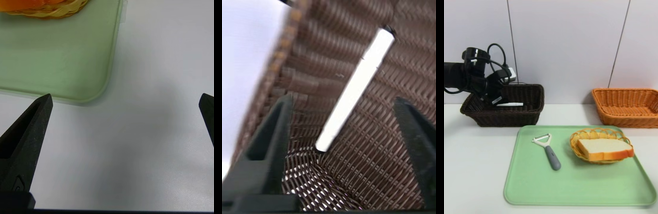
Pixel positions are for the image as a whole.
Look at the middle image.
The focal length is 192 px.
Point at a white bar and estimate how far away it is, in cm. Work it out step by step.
Pixel: (354, 88)
Edges: (319, 150), (390, 27)
Apparent size = √((390 - 319)² + (150 - 27)²) = 142 px
Physical size ≈ 15.4 cm
Depth = focal length × physical size / apparent size = 192 × 15.4 / 142 = 20.8 cm
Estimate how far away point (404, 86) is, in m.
0.182
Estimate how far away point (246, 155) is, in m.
0.082
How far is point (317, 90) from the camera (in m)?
0.182
